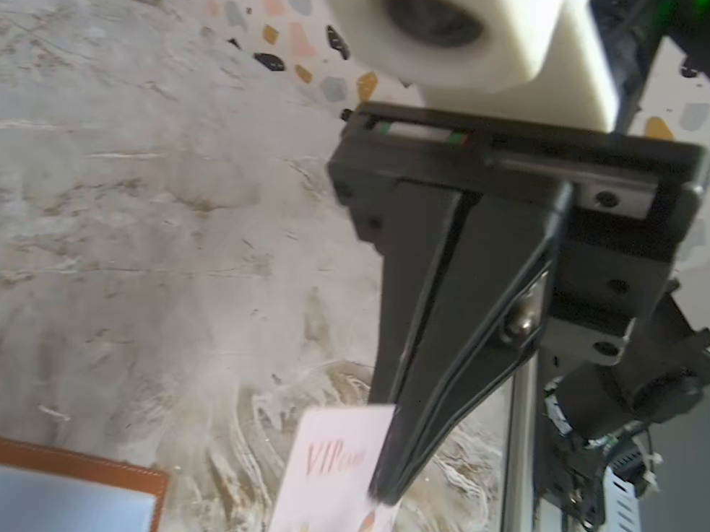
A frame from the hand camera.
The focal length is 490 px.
**Where along the depth axis is the white VIP card located at <321, 524>, counting from the camera?**
100 millimetres

**For the spot at <389, 11> and the spot at <185, 364>, whose distance to the camera is larger?**
the spot at <185, 364>

**Seen from the camera, which is farther off, the spot at <224, 395> or the spot at <546, 163>?**
the spot at <224, 395>

